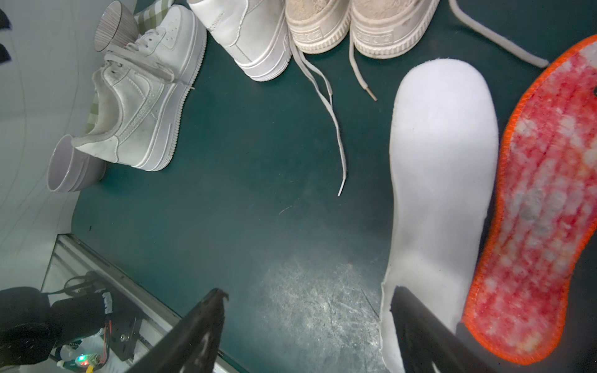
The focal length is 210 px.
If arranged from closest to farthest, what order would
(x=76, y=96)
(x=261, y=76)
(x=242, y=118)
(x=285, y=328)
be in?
(x=285, y=328) < (x=261, y=76) < (x=242, y=118) < (x=76, y=96)

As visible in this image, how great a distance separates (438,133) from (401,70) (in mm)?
88

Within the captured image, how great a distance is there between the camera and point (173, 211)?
34.9 centimetres

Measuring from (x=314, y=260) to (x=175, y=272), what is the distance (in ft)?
0.758

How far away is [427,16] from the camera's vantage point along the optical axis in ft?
0.698

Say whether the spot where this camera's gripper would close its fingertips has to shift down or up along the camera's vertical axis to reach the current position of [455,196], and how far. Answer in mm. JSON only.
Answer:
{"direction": "up", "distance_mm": 41}

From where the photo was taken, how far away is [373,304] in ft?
0.658

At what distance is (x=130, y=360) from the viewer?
12.82 inches

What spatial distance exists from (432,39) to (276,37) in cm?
18.0

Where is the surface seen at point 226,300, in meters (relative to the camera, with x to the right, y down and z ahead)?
(-0.097, 0.142, 0.273)

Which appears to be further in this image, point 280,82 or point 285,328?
point 280,82

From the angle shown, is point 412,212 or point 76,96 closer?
point 412,212

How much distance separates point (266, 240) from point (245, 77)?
23.9 cm

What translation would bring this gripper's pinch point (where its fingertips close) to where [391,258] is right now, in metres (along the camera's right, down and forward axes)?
(0.081, 0.012, 0.093)

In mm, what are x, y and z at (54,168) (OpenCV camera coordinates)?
(-536, -32, 454)

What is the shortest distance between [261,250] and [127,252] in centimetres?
29.7

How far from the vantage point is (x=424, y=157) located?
7.23 inches

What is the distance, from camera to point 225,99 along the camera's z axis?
0.344 metres

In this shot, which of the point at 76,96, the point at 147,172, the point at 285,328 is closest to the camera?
the point at 285,328

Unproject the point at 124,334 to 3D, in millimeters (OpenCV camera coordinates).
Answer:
(-280, 223, 332)

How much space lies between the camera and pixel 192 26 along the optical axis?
0.359 metres

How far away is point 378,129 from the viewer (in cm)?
22.8

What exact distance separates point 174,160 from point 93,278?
25.1cm

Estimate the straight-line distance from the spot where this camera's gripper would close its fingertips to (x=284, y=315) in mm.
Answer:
167

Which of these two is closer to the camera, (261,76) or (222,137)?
(261,76)

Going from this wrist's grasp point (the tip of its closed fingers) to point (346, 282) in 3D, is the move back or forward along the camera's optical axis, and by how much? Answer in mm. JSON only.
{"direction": "forward", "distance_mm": 120}

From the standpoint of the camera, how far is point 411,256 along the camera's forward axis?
0.174m
